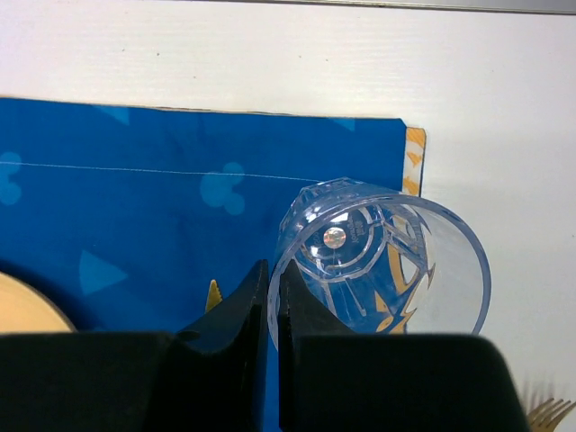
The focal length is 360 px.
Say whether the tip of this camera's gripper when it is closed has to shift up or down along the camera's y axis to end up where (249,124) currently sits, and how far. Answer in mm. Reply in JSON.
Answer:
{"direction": "up", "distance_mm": 83}

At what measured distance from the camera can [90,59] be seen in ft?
0.80

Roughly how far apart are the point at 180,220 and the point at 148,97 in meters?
0.09

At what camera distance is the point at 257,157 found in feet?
0.80

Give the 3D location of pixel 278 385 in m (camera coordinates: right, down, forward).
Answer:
(-0.002, 0.025, 0.052)

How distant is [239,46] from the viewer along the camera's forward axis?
0.24 metres

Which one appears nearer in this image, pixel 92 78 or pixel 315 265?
pixel 315 265

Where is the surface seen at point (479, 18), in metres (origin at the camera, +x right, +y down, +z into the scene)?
(0.130, -0.137, 0.241)

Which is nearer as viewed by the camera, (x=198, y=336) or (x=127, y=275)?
(x=198, y=336)

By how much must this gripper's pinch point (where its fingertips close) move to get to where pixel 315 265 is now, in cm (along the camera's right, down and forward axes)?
(2.1, 1.0, 7.3)

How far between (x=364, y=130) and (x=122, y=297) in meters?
0.20

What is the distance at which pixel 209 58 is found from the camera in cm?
24.3

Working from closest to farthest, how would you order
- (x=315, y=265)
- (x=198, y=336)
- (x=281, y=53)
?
(x=198, y=336), (x=315, y=265), (x=281, y=53)

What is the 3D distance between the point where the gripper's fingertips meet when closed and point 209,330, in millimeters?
76

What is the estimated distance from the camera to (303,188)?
0.25 m

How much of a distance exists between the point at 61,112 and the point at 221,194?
0.12 meters

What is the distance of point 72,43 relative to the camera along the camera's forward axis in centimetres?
24.2

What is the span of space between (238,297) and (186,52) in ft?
0.68

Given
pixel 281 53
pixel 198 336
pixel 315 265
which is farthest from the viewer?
pixel 281 53

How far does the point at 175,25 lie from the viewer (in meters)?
0.24

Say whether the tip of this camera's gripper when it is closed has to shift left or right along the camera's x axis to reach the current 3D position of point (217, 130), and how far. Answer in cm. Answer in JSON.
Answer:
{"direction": "left", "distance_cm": 4.4}

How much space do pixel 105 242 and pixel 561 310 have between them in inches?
12.99

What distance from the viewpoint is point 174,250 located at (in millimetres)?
249

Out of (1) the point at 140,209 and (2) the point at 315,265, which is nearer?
(2) the point at 315,265

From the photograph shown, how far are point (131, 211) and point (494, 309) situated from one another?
0.27 metres

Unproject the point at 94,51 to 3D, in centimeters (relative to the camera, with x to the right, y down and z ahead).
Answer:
(-13.4, -11.5, 24.2)

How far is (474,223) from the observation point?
250 mm
